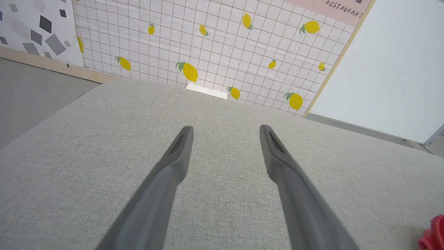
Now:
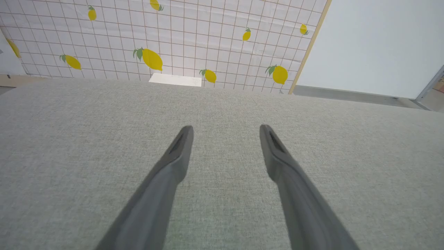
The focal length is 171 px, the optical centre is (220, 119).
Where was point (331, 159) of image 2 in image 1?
[326, 162]
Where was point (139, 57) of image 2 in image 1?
[180, 69]
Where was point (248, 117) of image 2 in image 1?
[273, 128]
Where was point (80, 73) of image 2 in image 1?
[128, 73]
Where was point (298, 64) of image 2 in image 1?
[313, 94]
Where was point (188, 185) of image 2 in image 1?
[239, 157]
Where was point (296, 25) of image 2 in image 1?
[315, 62]
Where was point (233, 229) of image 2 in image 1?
[264, 182]
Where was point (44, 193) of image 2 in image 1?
[162, 146]
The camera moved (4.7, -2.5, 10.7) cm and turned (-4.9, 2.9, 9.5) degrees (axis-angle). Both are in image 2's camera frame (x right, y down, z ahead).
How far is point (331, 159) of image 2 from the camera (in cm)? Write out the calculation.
Same point in image 1: (326, 162)
Lens distortion: small
Corrected for the turn = (326, 162) rotated by (4.9, -2.9, -9.5) degrees = (317, 129)
Disparity in y = 129 - 159 = -30 px
Pixels from centre = 129 - 119 = 10 px
Depth = (focal length * move down - pixels from centre * move ahead) / disparity = (171 * (-2.5) - 10 * 10.7) / (-30) = (-427.5 - 107) / (-30) = -534.5 / (-30) = 17.8 cm
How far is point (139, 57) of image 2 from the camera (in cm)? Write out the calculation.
Same point in image 1: (180, 69)
Lens distortion: small
Corrected for the turn = (180, 69) rotated by (4.9, -2.9, -9.5) degrees = (160, 60)
Disparity in x = 160 - 139 = 21 px
Pixels from centre = 160 - 220 = -60 px
Depth = (focal length * move right - pixels from centre * move ahead) / disparity = (171 * 4.7 - (-60) * 10.7) / 21 = (803.7 - (-642)) / 21 = 1445.7 / 21 = 68.8 cm
